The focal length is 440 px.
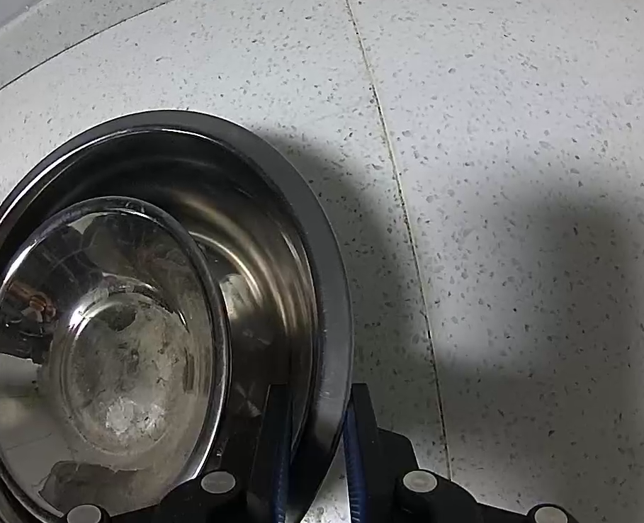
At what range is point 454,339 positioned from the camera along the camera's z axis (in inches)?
5.72

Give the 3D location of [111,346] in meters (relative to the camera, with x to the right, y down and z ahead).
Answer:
(-0.087, 0.034, 0.162)

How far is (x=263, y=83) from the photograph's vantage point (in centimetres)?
20.2

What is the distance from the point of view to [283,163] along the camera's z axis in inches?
5.39

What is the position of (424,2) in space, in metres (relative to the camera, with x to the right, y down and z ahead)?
(0.058, -0.144, 0.204)

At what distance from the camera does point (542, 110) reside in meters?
0.168

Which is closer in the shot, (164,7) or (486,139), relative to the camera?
(486,139)

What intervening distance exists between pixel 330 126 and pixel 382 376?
0.108m

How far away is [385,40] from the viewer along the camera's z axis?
19.8 cm

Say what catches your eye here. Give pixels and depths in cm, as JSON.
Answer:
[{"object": "smaller steel bowl", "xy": [115, 348], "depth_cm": 16.2}, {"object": "large steel bowl", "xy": [256, 234], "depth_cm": 14.9}]

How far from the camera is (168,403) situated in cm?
15.2

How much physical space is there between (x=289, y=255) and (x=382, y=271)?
39 millimetres

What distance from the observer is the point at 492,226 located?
6.14 inches

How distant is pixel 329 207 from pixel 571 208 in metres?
0.099

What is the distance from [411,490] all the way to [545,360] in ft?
0.290

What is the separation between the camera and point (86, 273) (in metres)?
0.161

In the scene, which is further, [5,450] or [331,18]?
[331,18]

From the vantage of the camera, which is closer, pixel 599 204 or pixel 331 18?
pixel 599 204
